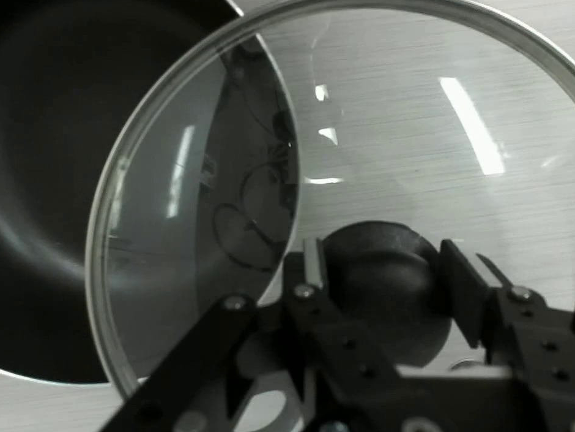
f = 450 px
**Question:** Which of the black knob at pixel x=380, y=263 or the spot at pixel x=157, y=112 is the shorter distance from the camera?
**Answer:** the black knob at pixel x=380, y=263

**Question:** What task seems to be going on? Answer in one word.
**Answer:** Cooking

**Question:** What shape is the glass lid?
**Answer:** Round, like a circle

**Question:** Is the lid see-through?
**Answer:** Yes, the lid is made of clear glass.

